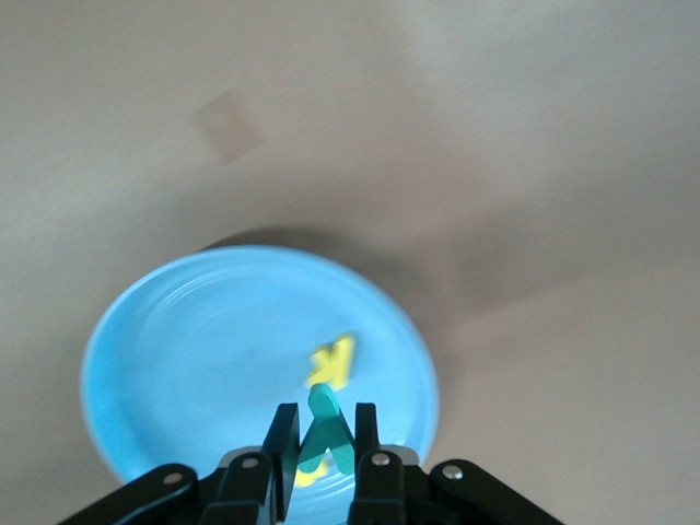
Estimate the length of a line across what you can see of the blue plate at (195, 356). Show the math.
Actual size: about 18.6 cm
Edge pixels: (82, 374), (422, 344)
Apparent size = sqrt((422 - 82)^2 + (374 - 344)^2) = 341 px
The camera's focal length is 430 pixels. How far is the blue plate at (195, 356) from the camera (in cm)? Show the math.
Distance = focal length * actual size / apparent size = 430 * 18.6 / 341 = 23.5 cm
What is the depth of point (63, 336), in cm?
25.0
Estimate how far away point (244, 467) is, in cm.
11.5
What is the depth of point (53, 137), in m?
0.214
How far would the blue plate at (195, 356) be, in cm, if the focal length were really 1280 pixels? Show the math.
Distance = focal length * actual size / apparent size = 1280 * 18.6 / 341 = 69.8 cm
